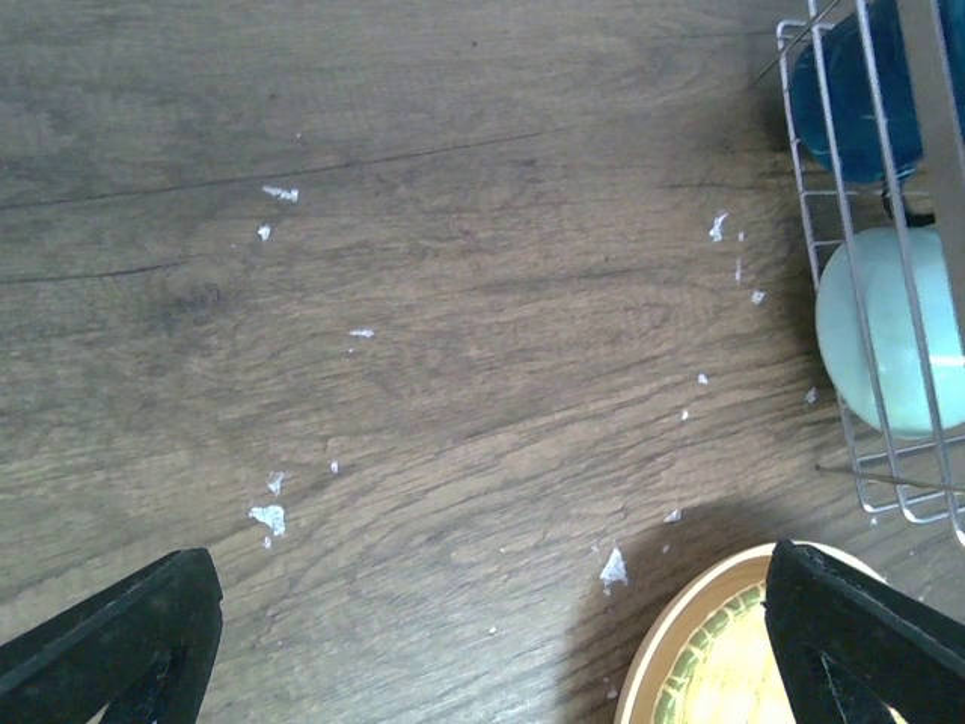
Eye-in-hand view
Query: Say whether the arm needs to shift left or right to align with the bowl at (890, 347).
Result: right
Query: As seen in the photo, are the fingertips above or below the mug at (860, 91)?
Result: below
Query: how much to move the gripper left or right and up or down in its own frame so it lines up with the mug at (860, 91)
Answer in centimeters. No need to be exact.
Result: right: 18 cm, up: 7 cm
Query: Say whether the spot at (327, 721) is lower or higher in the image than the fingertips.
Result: lower
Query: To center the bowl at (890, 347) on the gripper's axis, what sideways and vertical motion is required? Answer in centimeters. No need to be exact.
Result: right: 19 cm, down: 4 cm
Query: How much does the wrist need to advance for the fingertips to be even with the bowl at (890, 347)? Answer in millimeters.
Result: roughly 191 mm
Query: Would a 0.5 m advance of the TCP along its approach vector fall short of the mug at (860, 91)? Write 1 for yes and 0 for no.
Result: 0
